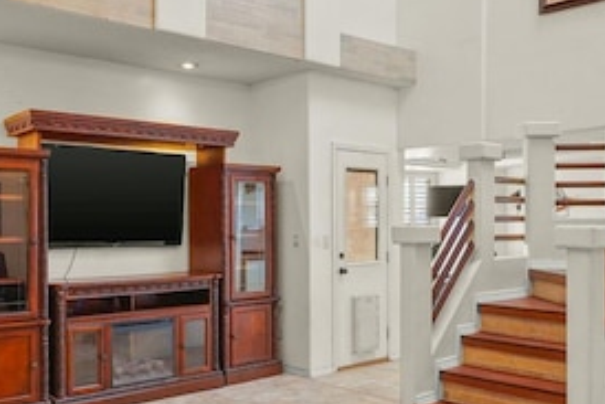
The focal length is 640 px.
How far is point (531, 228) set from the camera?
492 cm

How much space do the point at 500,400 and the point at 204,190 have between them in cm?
287

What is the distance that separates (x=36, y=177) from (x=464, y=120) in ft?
13.1

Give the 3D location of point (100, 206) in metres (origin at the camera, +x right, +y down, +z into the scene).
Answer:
(-1.64, 0.04, 4.95)

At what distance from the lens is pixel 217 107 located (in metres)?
6.11

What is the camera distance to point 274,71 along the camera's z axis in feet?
19.4

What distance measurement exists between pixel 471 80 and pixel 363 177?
52.3 inches

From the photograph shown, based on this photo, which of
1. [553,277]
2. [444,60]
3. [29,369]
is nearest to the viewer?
[29,369]

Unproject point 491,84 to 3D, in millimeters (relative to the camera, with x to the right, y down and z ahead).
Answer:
(1675, -1066, 6267)

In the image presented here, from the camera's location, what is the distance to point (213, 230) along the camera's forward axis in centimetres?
554

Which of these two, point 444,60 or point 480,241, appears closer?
point 480,241

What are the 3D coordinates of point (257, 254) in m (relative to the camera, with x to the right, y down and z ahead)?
(-0.44, 0.49, 5.85)

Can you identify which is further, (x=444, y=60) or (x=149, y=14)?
(x=444, y=60)

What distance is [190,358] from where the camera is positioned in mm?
5223

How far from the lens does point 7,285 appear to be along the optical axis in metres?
4.21

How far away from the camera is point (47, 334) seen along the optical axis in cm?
436

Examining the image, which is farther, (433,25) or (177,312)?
(433,25)

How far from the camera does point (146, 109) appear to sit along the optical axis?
555cm

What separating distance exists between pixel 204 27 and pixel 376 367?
11.7 ft

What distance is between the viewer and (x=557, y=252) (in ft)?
17.1

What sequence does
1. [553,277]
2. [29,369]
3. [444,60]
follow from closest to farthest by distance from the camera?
[29,369]
[553,277]
[444,60]

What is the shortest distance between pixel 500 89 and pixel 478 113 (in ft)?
0.91

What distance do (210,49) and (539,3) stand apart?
9.77 feet
